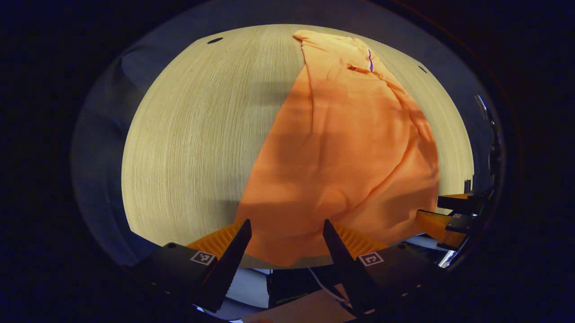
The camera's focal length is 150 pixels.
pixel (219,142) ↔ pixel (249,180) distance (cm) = 7.5
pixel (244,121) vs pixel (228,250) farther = pixel (244,121)
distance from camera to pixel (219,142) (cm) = 18.5
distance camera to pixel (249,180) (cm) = 18.0
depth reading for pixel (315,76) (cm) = 20.5
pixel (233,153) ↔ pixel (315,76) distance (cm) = 20.0
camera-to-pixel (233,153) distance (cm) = 18.4
